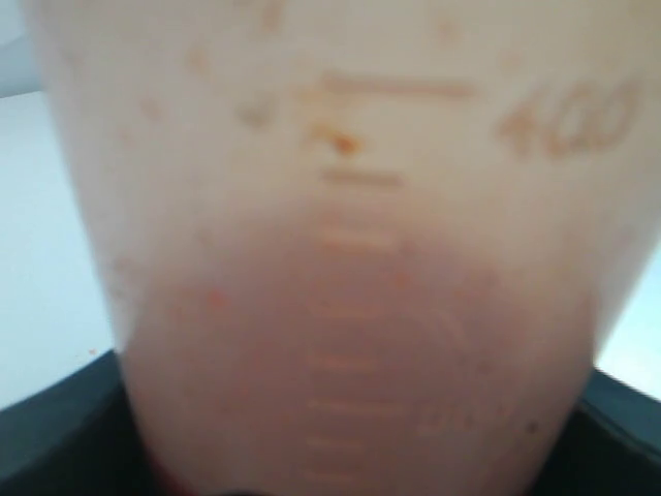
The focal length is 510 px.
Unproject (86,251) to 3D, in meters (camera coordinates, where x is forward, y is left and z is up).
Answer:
(0.208, 0.098, -0.011)

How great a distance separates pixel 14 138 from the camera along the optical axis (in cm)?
28.0

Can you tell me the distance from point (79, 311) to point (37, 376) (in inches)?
1.11

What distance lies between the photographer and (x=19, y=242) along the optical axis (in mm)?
210

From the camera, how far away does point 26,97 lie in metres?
0.322

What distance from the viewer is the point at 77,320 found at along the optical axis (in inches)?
6.99

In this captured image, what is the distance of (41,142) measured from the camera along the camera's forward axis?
280 mm

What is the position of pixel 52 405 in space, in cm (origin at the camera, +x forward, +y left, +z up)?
(7.4, 4.0, -2.6)

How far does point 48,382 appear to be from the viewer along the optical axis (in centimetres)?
15.7

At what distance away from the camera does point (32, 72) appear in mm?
321

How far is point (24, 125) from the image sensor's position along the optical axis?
294 millimetres

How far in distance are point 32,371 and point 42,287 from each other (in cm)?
4.0

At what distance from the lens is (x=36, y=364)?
6.36 inches

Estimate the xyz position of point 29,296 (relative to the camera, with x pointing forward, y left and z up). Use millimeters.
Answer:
(186, 108, -26)
